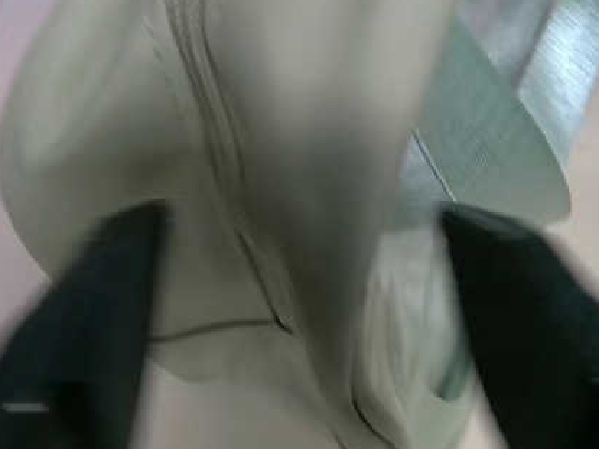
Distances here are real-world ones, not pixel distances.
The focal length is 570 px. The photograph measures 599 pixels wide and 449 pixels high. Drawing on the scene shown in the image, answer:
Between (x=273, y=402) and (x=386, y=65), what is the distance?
0.154 meters

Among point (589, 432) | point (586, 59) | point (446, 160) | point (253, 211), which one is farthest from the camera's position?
point (586, 59)

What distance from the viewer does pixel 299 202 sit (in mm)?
89

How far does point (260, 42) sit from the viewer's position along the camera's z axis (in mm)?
83

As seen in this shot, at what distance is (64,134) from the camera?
102 millimetres

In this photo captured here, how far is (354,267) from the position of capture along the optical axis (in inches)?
3.69

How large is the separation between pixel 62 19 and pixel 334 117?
0.200 ft

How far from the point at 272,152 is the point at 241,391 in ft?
0.478

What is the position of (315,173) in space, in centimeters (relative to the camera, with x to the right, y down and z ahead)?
(0.2, -0.8, 8.5)

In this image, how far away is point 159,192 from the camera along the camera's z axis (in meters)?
0.105

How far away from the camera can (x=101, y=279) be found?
0.282 feet

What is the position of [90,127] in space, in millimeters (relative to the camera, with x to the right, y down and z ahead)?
(-38, -17, 99)

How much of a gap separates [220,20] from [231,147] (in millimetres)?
20

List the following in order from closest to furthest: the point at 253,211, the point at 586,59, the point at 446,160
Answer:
the point at 253,211 < the point at 446,160 < the point at 586,59

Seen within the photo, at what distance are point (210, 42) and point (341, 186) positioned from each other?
30 mm

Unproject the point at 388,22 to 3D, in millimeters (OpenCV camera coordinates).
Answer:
(13, -30, 84)

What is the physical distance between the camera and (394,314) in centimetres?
14.3

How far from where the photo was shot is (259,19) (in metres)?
0.084

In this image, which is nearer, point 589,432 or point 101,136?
point 589,432

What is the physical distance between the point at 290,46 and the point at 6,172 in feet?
0.216

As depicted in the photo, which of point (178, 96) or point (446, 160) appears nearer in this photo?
point (178, 96)

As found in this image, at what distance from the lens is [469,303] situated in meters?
0.097
